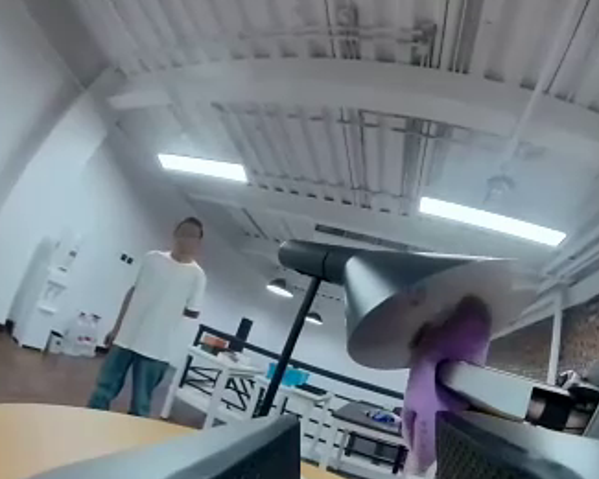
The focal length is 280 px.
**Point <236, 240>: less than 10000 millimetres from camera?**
yes

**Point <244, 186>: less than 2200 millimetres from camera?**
no

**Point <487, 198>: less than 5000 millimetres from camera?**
yes

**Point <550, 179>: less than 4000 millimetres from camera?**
yes

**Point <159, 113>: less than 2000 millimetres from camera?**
no

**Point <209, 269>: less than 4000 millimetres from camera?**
no

